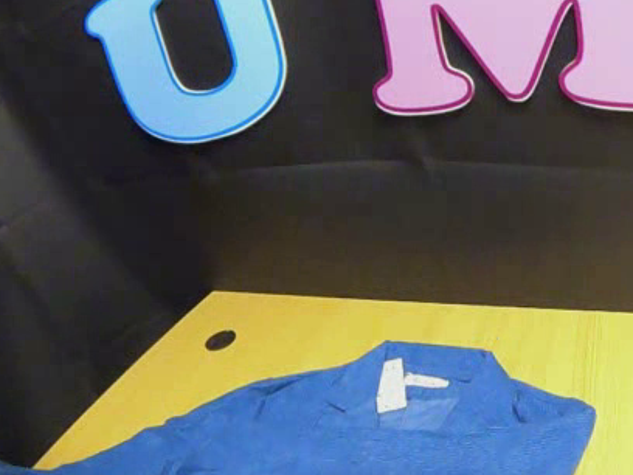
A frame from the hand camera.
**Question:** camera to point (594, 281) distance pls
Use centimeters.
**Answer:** 56.0 centimeters.

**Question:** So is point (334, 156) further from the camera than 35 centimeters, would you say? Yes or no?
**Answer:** Yes.

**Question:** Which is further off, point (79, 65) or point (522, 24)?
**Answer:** Point (79, 65).

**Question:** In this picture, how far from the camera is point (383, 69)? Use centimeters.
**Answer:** 52.7 centimeters.

